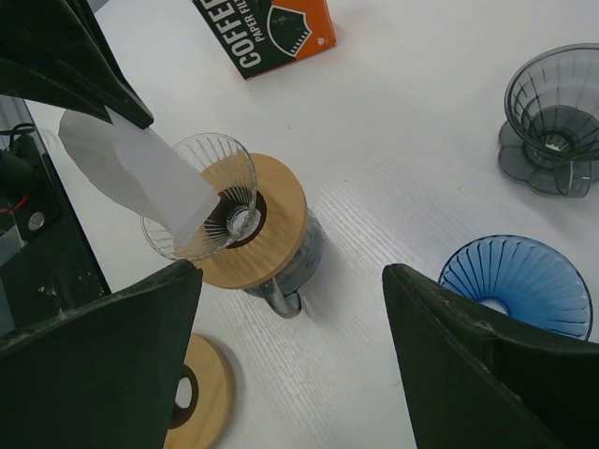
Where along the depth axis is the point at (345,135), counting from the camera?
0.426 meters
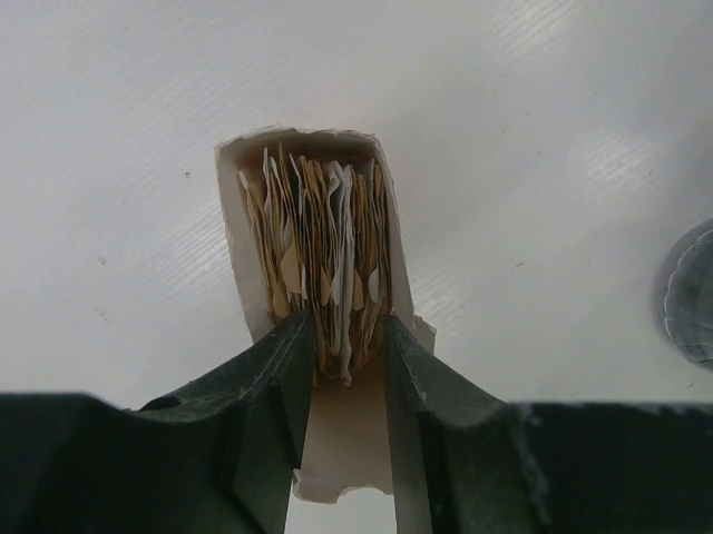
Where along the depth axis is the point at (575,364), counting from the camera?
0.311 meters
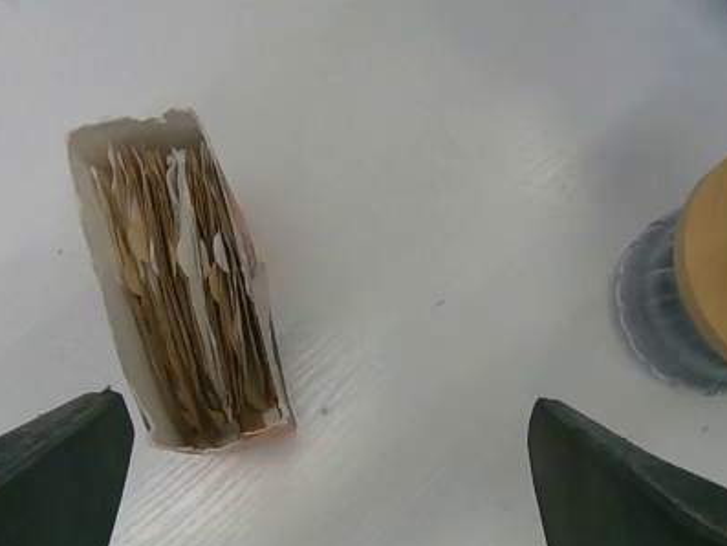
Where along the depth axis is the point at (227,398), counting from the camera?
0.327 meters
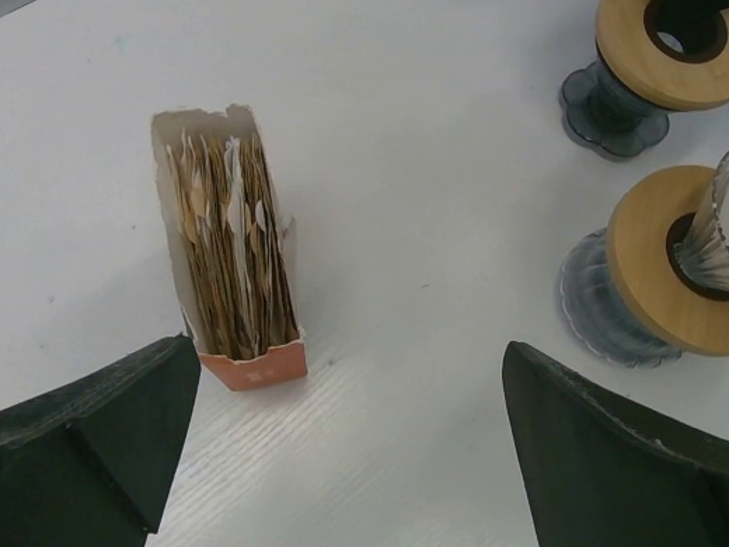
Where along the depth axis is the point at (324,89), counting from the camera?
0.463 meters
